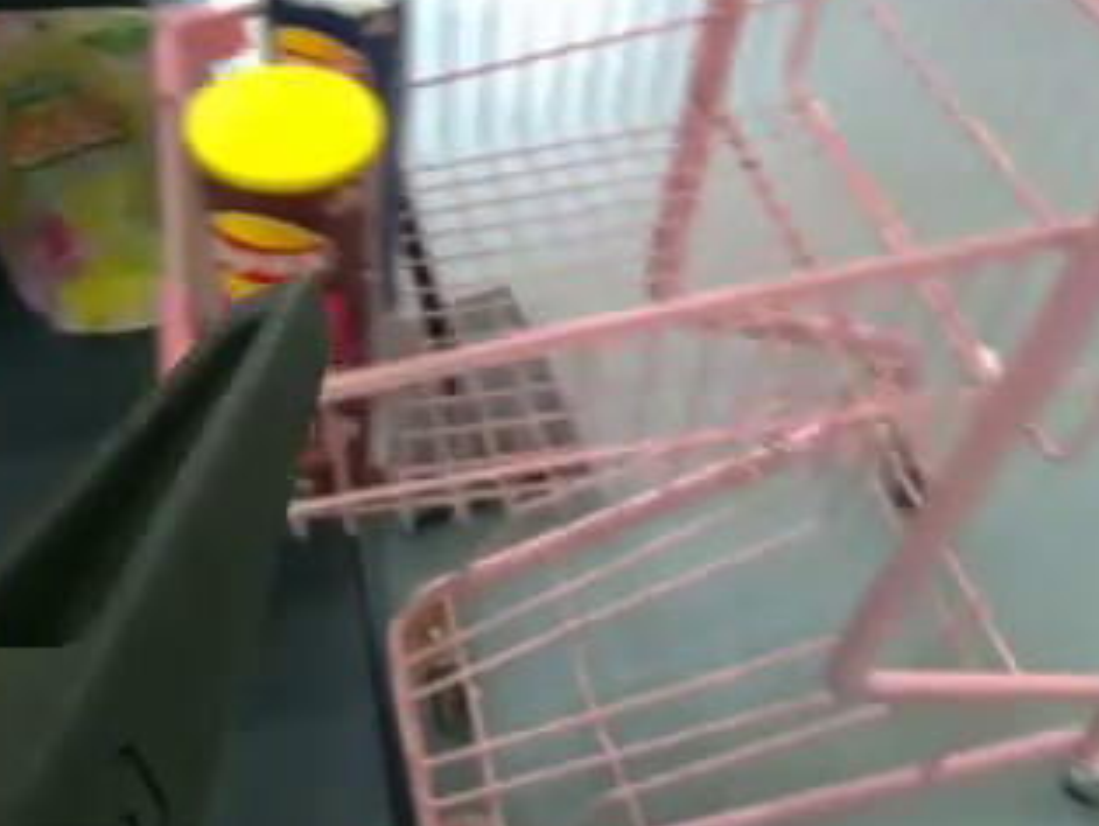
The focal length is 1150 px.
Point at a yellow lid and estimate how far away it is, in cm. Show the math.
Position in the image: (285, 124)
Edges: (187, 127), (383, 127)
Span in the image = 383 − 187 = 196 px
Real span ≈ 6.7 cm
Distance = focal length × real span / span in the image = 1150 × 6.7 / 196 = 39.3 cm
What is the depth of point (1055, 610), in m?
1.258
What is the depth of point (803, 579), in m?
1.238
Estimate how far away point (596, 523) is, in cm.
120.1
